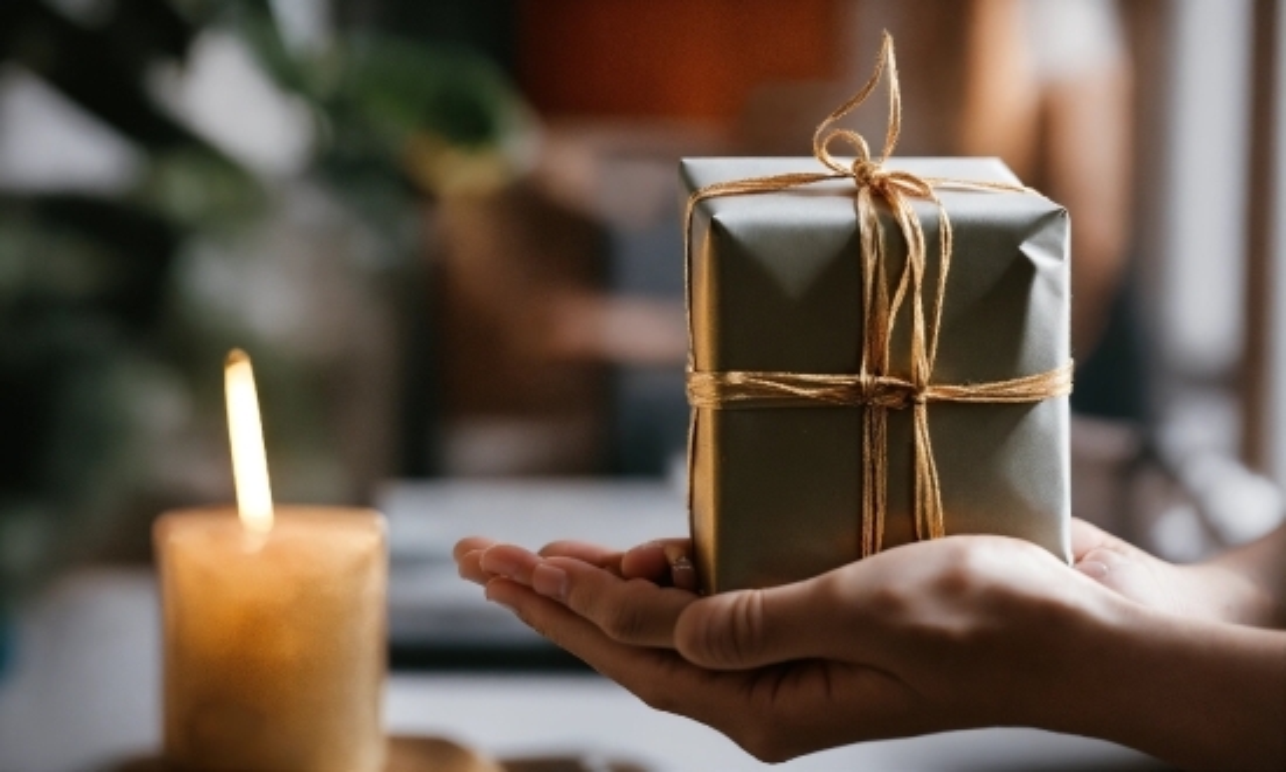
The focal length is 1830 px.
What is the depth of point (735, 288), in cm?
48.5
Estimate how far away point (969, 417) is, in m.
0.502
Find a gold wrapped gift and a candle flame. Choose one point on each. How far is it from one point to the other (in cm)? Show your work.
Gold wrapped gift: at (873, 359), depth ≈ 49.3 cm
Candle flame: at (246, 443), depth ≈ 49.2 cm
Gap in the image plane ≈ 17.0 cm
Depth gap = 49.3 - 49.2 = 0.1 cm
Straight-line distance = √(gap in the image plane² + depth gap²) = √(17.0² + 0.1²) = 17.0 cm
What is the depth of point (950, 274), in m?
0.497
